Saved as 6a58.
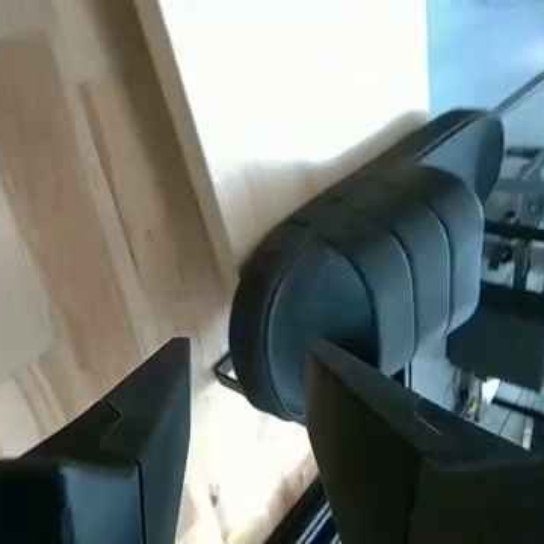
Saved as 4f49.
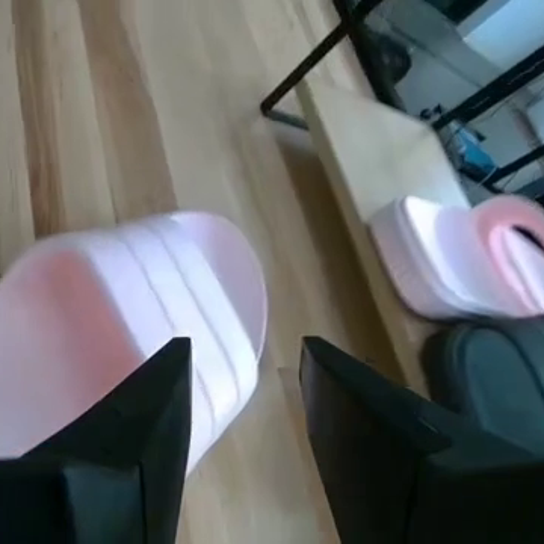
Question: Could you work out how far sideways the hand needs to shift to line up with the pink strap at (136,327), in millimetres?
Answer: 34 mm to the left

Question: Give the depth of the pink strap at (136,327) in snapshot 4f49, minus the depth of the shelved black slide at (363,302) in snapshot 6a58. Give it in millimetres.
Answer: -52 mm

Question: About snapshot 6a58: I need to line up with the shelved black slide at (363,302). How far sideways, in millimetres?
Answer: 58 mm to the right

